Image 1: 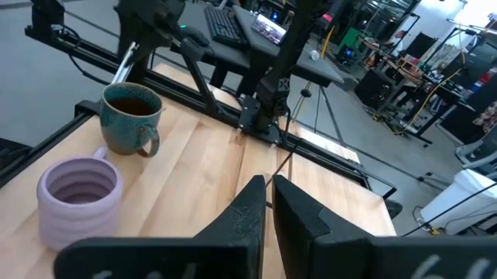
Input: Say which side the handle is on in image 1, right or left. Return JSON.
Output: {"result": "left"}
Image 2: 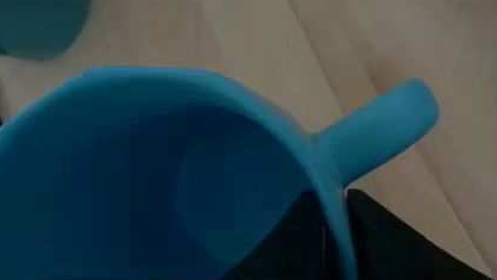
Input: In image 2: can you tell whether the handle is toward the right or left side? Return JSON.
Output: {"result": "right"}
